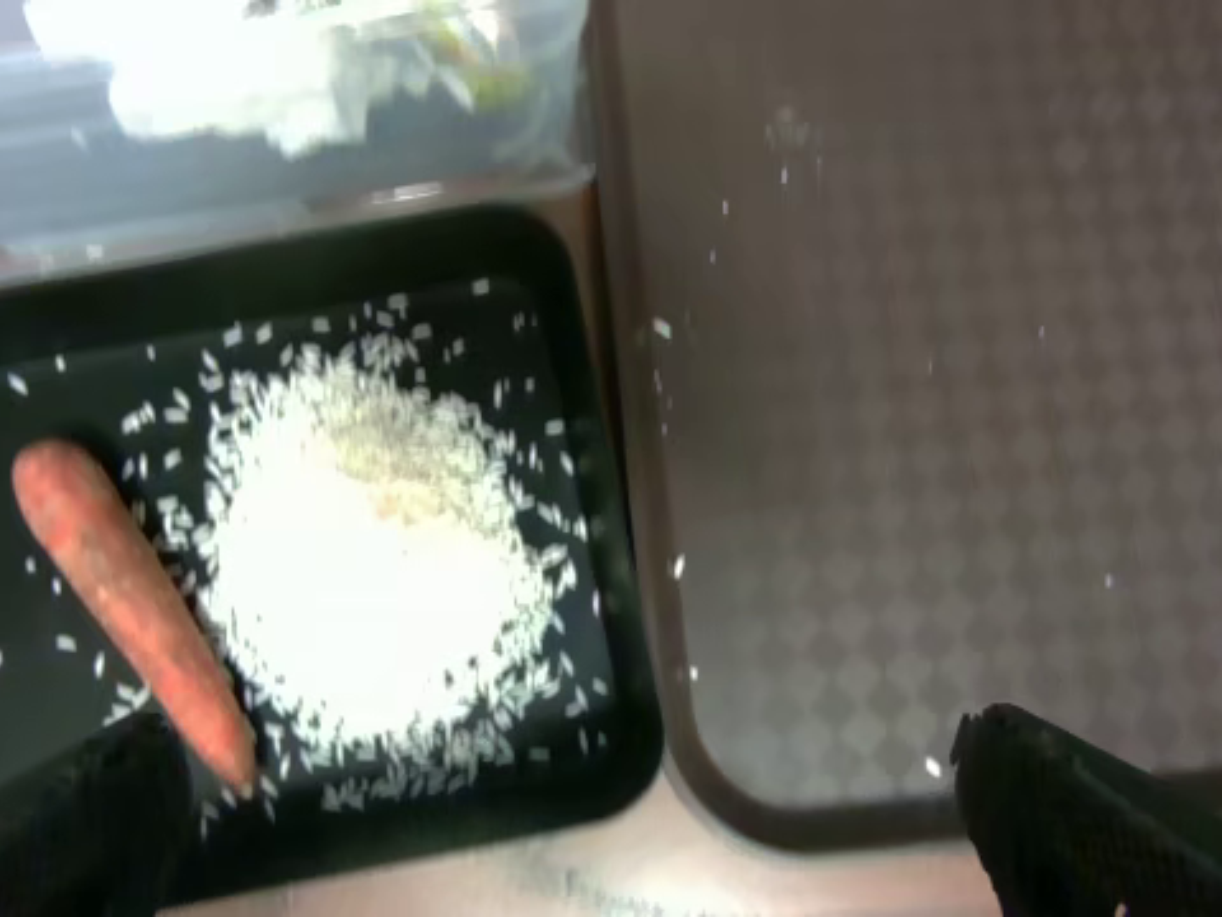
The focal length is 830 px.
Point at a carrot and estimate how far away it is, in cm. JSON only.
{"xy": [77, 518], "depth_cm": 25.2}
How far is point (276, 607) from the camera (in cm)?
27.2
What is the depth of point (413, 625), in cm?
27.1
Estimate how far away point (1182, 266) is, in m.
0.296
